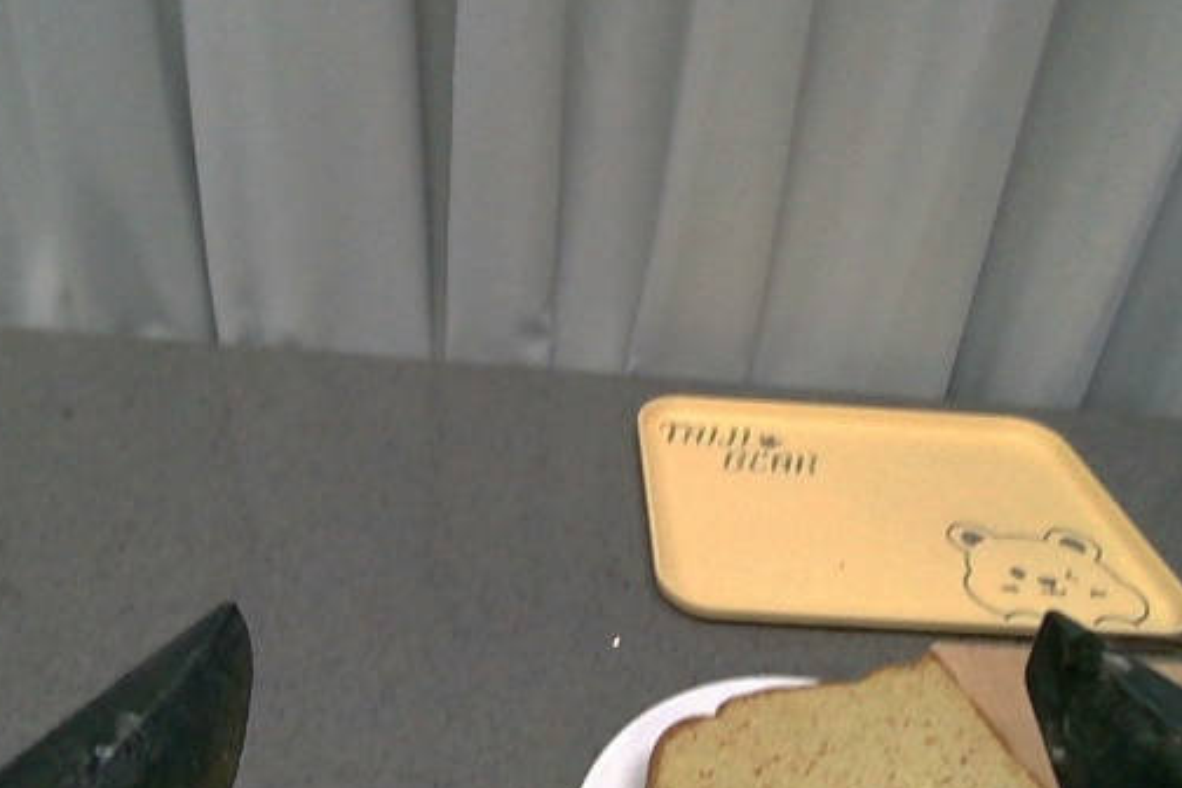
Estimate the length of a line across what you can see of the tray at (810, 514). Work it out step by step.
True span ≈ 31.4 cm
Edges: (647, 503), (1141, 535)
Span in the image = sqrt((1141 - 647)^2 + (535 - 503)^2) = 495 px
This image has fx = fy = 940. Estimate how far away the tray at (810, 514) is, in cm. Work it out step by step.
Distance = focal length * true span / span in the image = 940 * 31.4 / 495 = 59.6 cm
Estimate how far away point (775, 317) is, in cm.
71.6
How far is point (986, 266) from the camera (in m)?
0.708
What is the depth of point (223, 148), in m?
0.662
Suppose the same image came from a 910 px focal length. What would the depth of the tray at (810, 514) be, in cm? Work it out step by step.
Distance = focal length * true span / span in the image = 910 * 31.4 / 495 = 57.7 cm
